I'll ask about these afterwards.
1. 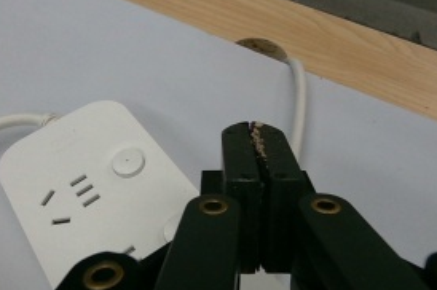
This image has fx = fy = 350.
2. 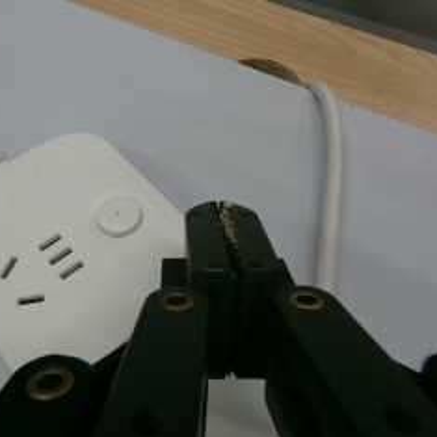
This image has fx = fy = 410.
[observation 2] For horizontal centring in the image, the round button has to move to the right.
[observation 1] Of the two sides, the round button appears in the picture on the left.
